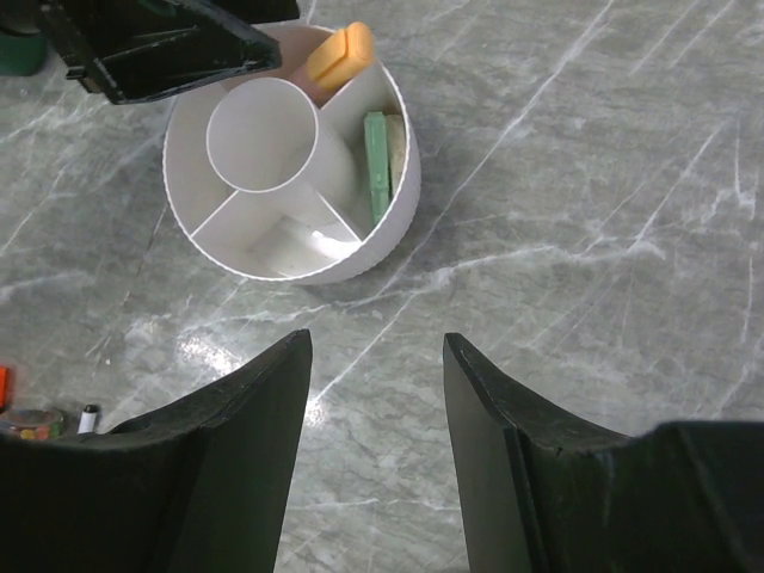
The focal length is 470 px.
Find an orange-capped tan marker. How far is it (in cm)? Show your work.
Pixel: (343, 56)
Endpoints: (321, 44), (350, 79)
Apparent size = sqrt((350 - 321)^2 + (79 - 44)^2) = 45 px
True size: about 2.4 cm
Depth = focal length * true size / apparent size = 470 * 2.4 / 45 = 25.1 cm
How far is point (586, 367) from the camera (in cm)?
32.0
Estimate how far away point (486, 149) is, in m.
0.34
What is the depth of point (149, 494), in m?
0.05
